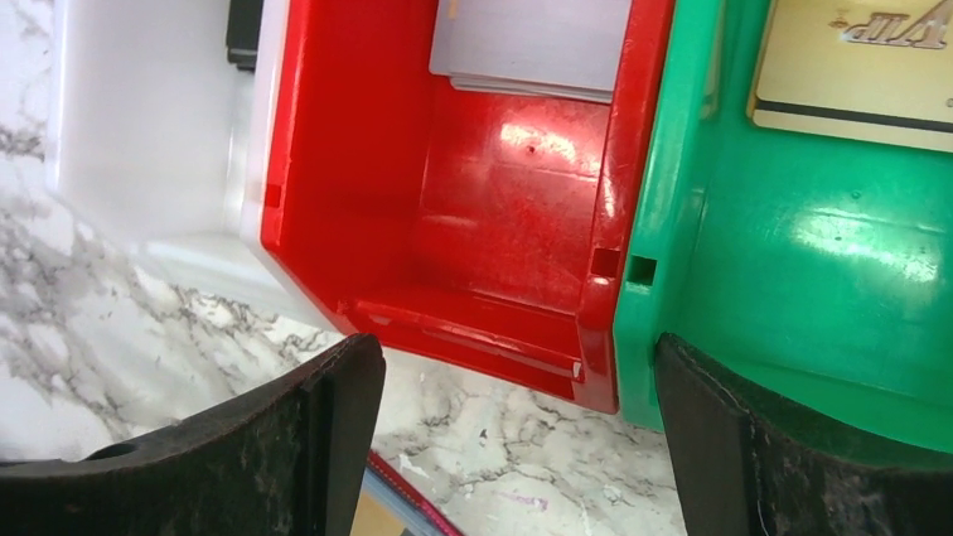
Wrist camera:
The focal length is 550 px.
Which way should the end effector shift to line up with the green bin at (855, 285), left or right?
Confirmed: right.
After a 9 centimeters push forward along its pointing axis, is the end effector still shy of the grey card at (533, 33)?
yes
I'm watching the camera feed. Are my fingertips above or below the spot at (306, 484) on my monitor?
In the photo, the fingertips are above the spot at (306, 484).
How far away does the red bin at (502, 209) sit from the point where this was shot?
About 23.1 centimeters.
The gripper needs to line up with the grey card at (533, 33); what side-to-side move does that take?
Estimate: 0.5 centimeters to the right.
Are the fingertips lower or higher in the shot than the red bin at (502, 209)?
In the shot, the fingertips appear lower than the red bin at (502, 209).
